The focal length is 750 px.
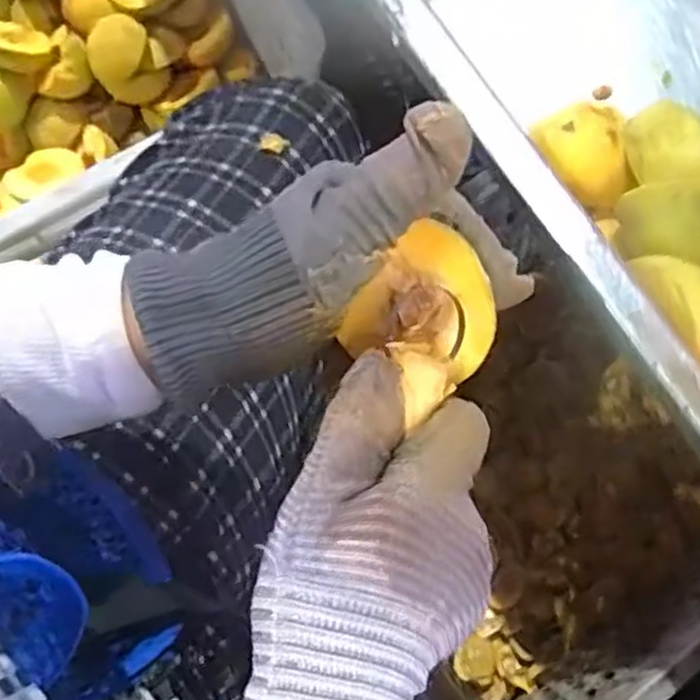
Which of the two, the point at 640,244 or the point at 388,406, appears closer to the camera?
the point at 388,406

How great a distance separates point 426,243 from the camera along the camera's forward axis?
0.270 meters

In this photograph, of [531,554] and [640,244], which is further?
[531,554]

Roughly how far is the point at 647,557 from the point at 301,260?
523 millimetres

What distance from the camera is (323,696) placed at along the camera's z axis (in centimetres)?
22.7

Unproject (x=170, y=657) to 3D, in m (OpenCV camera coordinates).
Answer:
(-0.076, 0.134, 0.318)

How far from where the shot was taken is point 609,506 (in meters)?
0.653

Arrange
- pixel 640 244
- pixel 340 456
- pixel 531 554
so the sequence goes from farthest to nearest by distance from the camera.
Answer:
pixel 531 554 → pixel 640 244 → pixel 340 456

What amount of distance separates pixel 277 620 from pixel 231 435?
0.177m

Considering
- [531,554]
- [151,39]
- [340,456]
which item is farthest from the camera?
[151,39]

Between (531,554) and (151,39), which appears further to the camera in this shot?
(151,39)

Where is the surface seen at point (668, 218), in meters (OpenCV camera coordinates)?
(0.153, -0.061, 0.350)

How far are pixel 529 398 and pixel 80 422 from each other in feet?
1.568

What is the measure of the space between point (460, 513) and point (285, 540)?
0.196 feet

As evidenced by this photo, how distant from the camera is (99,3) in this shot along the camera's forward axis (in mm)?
737

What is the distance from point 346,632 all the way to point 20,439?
13.1 centimetres

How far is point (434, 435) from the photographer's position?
261 millimetres

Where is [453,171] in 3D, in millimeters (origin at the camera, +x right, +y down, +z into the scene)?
(35, -56, 252)

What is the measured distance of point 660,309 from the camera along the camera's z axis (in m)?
0.333

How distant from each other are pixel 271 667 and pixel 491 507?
1.589 ft

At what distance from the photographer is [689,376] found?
0.323 meters

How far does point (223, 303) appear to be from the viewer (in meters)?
0.262

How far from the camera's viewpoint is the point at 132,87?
0.744 meters
